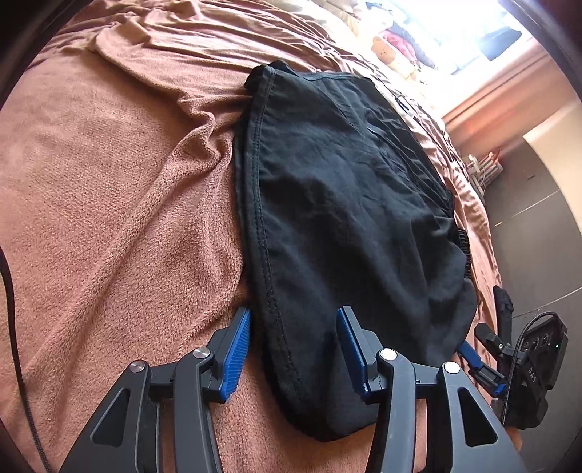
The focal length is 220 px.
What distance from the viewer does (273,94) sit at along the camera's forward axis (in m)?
0.151

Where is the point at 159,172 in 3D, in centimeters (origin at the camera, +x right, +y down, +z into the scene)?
(-7.4, -4.5, 10.5)

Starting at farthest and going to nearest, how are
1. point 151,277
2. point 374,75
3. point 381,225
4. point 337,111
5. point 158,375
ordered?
1. point 374,75
2. point 337,111
3. point 381,225
4. point 151,277
5. point 158,375

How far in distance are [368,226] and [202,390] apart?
0.453 ft

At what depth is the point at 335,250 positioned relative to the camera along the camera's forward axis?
0.437 feet

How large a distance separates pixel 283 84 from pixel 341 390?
0.228m

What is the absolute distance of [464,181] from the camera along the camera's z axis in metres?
0.492

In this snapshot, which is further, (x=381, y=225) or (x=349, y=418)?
(x=381, y=225)

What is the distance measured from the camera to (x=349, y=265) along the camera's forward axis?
133 mm

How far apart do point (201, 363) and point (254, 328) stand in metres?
0.039

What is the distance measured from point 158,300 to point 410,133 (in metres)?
0.473

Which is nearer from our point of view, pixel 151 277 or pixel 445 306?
pixel 151 277

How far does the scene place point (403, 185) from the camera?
7.54 inches

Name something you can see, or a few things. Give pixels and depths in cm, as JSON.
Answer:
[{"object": "pants", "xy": [321, 206], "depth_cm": 13.9}]

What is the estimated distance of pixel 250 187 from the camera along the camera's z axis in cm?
12.4

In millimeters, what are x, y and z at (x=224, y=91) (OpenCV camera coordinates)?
(-61, -147, 159)

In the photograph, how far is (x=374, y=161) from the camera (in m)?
0.196

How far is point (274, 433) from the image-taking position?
8.2 centimetres
